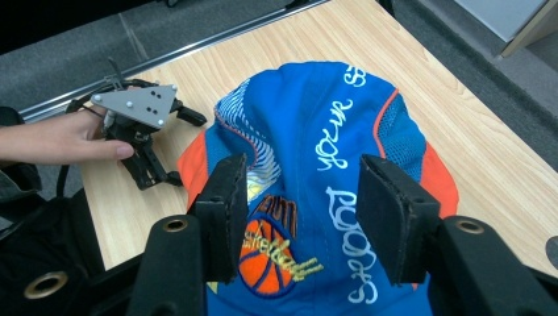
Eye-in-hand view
closest to cam between the surface at (x=402, y=242) and the cap at (x=329, y=132)?
the surface at (x=402, y=242)

closest to cam between the surface at (x=353, y=194) and the surface at (x=508, y=206)?
the surface at (x=353, y=194)

closest to cam between the surface at (x=124, y=108) and the surface at (x=487, y=198)?
the surface at (x=124, y=108)

closest to cam between the surface at (x=183, y=61) and the surface at (x=348, y=119)?
the surface at (x=348, y=119)

Tell me the distance between the cap at (x=329, y=132) and the surface at (x=487, y=198).
approx. 366 mm

